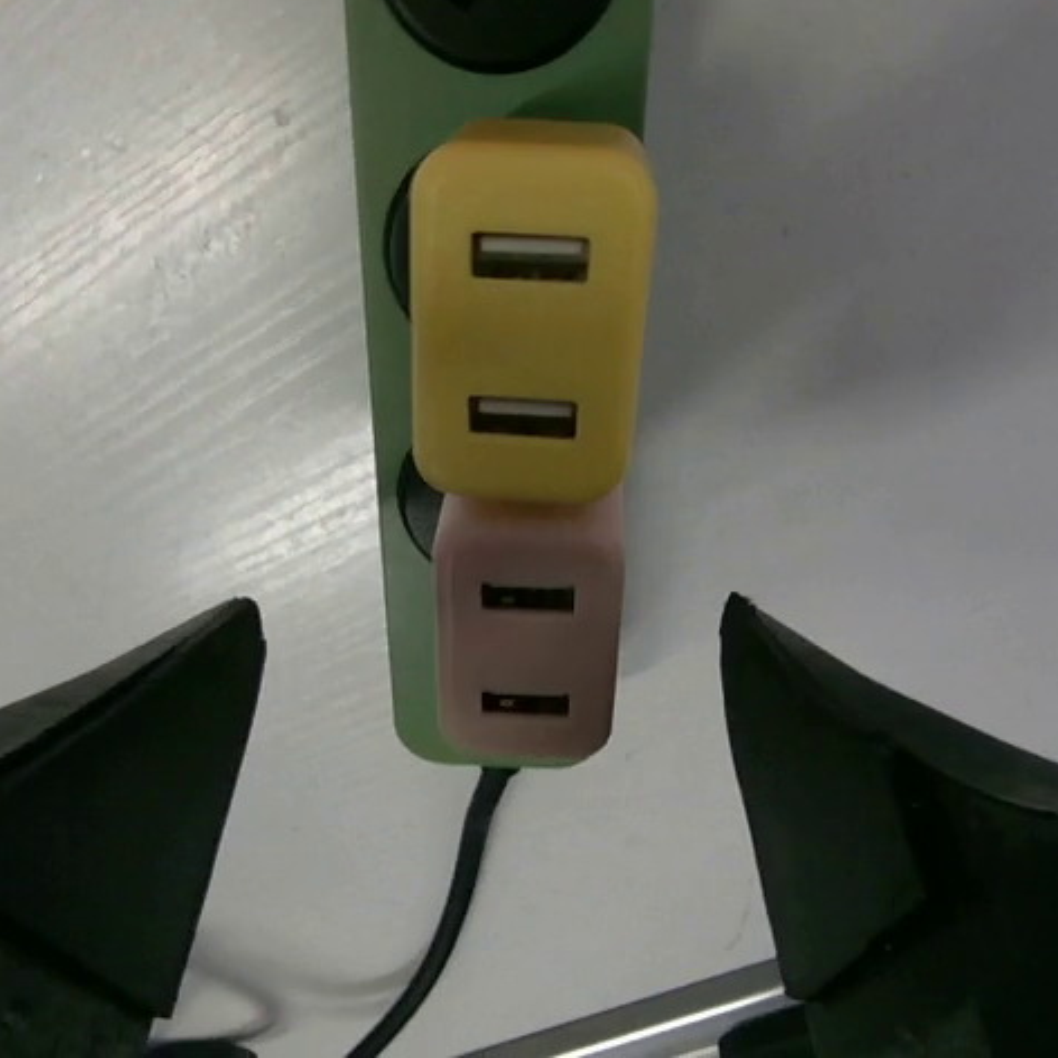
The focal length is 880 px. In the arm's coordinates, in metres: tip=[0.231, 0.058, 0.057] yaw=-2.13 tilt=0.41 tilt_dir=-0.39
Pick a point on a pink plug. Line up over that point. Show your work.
Pink plug: pixel (527, 574)
Where the gripper would land: (486, 624)
Offset right in the picture ≈ 0.009 m
Offset up in the picture ≈ 0.026 m
Picture right, in the arm's axes = (cos(yaw), sin(yaw)) = (cos(-2.13), sin(-2.13)) = (-0.531, -0.848)
Picture up, in the arm's axes = (-sin(yaw), cos(yaw)) = (0.848, -0.531)
Move = offset right × picture right + offset up × picture up = 0.009 × (-0.531, -0.848) + 0.026 × (0.848, -0.531) = (0.017, -0.021) m
New position = tip + move = (0.231, 0.058) + (0.017, -0.021) = (0.248, 0.037) m
Length of the move = √(0.017² + (-0.021)²) = 0.027 m
Lined up already (within 0.02 m)? 0.027 ≥ 0.02, so no
